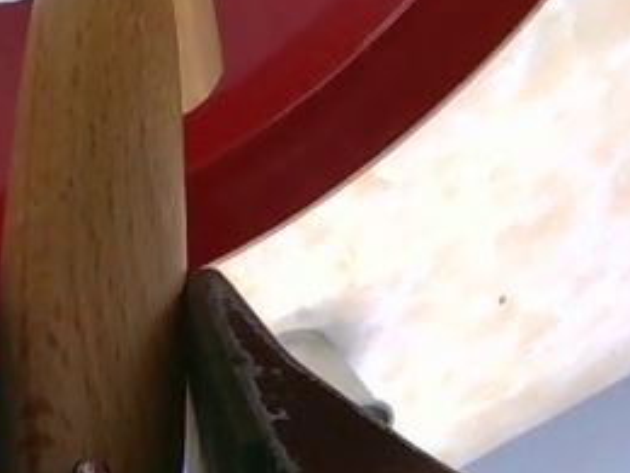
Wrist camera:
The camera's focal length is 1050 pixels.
Camera distance of pixel x=444, y=258? -> 415 millimeters.
Compute the norm of the vector from pixel x=577, y=333 to pixel x=401, y=309. -> 160 millimeters.
Pixel x=107, y=464 — depth? -> 117 millimeters.
Find the distance between pixel x=577, y=333 and the camera. -> 552 millimeters.
Which is the more faraway one, pixel x=415, y=47 or pixel x=401, y=309? -> Pixel x=401, y=309.
Depth of pixel x=563, y=32 from the viewer? -> 346 millimeters.
